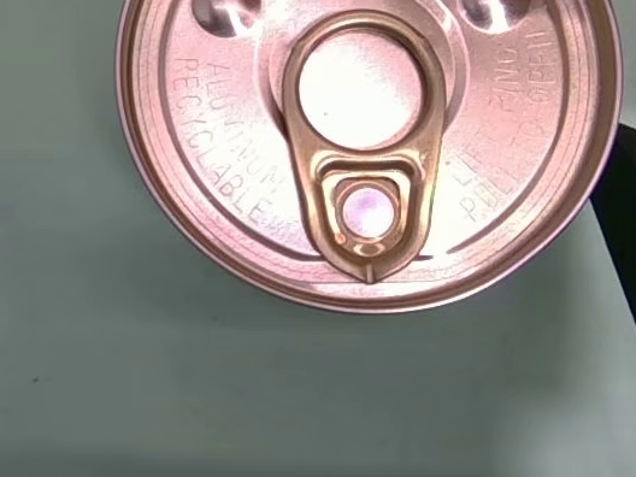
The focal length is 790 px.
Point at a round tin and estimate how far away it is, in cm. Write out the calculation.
Pixel: (367, 70)
Opposite edges: (117, 71), (620, 71)
Size in the image = 620 - 117 = 503 px
Physical size ~ 6.8 cm
Distance from the camera = focal length * physical size / size in the image = 790 * 6.8 / 503 = 10.7 cm
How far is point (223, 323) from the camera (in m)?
0.145
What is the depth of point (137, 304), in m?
0.145
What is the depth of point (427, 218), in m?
0.103
